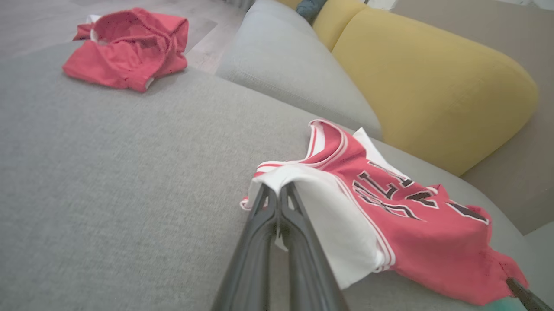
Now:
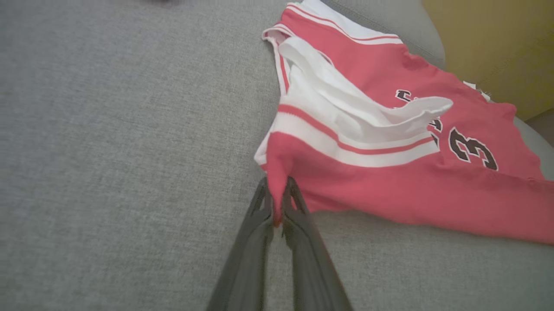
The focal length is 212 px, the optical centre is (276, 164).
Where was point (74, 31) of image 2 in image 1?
[71, 110]
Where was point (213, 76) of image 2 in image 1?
[167, 141]
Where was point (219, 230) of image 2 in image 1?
[150, 245]
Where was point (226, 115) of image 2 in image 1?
[171, 167]
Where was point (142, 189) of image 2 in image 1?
[98, 213]
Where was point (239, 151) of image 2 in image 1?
[176, 191]
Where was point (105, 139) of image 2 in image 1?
[79, 179]
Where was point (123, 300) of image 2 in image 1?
[67, 290]
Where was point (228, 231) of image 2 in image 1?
[157, 245]
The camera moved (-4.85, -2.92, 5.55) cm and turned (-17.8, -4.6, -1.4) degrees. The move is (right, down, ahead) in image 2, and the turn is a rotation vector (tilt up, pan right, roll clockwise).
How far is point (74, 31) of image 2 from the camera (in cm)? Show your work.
Same point in image 1: (71, 110)
Lens distortion: too large to triangulate
Depth ≈ 13.4 cm
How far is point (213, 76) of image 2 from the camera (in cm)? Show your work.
Same point in image 1: (167, 141)
Lens distortion: small
Without the rotation = (167, 141) rotated by (17.8, 4.6, 1.4) degrees = (181, 69)
Disparity in x = 181 - 213 = -32 px
Pixels from centre = 181 - 276 = -95 px
Depth = (focal length * move right - pixels from centre * move ahead) / disparity = (212 * (-4.85) - (-95) * 5.55) / (-32) = (-1028.2 - (-527.25)) / (-32) = -500.95 / (-32) = 15.7 cm
